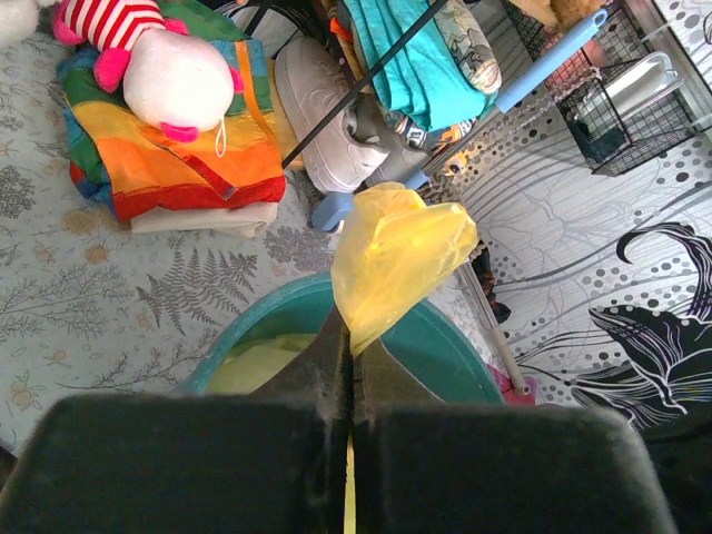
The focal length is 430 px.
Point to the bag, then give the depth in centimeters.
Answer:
[394, 258], 12.2 centimeters

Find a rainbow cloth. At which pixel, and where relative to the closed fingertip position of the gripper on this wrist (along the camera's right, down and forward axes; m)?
(178, 155), offset (-0.197, -0.149, 0.334)

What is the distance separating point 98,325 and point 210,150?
0.236 metres

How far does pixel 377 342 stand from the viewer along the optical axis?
11.3 centimetres

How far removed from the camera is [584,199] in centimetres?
78.3

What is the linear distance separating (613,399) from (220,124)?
801mm

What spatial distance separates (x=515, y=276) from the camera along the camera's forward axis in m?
0.894

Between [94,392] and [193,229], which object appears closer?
[94,392]

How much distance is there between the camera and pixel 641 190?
0.718 metres

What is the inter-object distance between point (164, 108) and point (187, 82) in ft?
0.123

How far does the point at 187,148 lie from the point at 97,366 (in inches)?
10.12

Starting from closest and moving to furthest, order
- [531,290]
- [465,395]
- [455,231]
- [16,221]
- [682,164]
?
[455,231] → [465,395] → [16,221] → [682,164] → [531,290]

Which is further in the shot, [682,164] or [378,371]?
[682,164]

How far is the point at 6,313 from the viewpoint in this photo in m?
0.370

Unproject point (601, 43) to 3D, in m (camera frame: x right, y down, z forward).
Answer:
(0.413, -0.386, 0.717)

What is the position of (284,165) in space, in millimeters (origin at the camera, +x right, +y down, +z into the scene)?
(-99, -150, 597)

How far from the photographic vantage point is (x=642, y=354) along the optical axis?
0.741 metres

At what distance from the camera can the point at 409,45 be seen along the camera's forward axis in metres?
0.482

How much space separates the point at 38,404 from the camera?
0.361 metres
